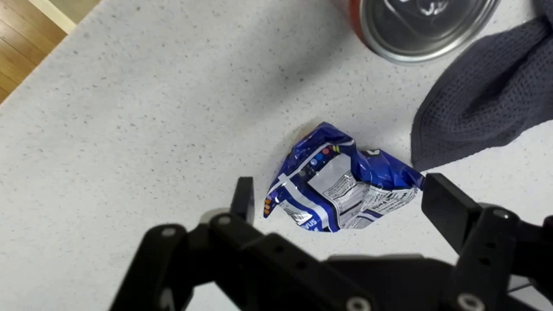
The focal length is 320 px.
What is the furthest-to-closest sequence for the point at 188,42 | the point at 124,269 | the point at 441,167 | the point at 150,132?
1. the point at 124,269
2. the point at 441,167
3. the point at 150,132
4. the point at 188,42

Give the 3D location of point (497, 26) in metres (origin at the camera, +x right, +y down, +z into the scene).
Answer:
(0.157, -0.093, 0.228)

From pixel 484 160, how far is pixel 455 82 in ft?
0.371

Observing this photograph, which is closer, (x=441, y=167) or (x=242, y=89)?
(x=242, y=89)

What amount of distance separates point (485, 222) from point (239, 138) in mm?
202

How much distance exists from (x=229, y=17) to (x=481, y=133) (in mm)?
228

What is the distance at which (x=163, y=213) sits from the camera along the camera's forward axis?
331 mm

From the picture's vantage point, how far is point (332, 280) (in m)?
0.077

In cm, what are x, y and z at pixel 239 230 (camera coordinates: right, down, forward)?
(-1.3, 2.6, 11.0)

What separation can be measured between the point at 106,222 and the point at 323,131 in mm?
249

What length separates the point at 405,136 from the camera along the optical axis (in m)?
0.287

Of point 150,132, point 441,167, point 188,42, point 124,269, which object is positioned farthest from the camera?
point 124,269

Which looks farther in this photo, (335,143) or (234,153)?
(234,153)

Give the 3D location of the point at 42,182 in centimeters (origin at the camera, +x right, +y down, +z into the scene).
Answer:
(-22.1, 2.5, 29.7)

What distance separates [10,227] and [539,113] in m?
0.519

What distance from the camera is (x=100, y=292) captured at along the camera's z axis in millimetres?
415

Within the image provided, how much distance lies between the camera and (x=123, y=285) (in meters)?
0.086

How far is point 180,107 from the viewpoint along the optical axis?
25.6cm

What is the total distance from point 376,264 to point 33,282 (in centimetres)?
46.5

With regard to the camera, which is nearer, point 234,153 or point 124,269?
point 234,153

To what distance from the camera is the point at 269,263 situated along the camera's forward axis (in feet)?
0.284

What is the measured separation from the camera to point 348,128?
0.911 ft

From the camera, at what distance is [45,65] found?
22.9 cm
